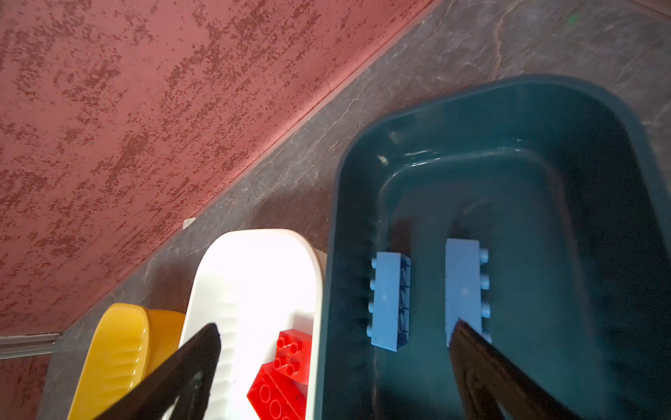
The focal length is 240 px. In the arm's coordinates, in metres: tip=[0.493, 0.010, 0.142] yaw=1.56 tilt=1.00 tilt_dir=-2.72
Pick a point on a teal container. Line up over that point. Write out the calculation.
Teal container: pixel (508, 119)
Going straight down, the gripper lands at: (404, 325)
Error right in the image ≈ 0.093 m
Error up in the image ≈ 0.122 m
Image right, in the arm's axes = (cos(yaw), sin(yaw)) = (cos(1.56), sin(1.56)) = (0.011, 1.000)
Image up, in the arm's axes = (-sin(yaw), cos(yaw)) = (-1.000, 0.011)
Move = error right × image right + error up × image up = 0.093 × (0.011, 1.000) + 0.122 × (-1.000, 0.011) = (-0.121, 0.094) m
Target = tip + move = (0.493, 0.010) + (-0.121, 0.094) = (0.372, 0.104) m
Length of the move = √((-0.121)² + 0.094²) = 0.153 m
Lined up before the move (within 0.02 m)? 0.153 ≥ 0.02, so no
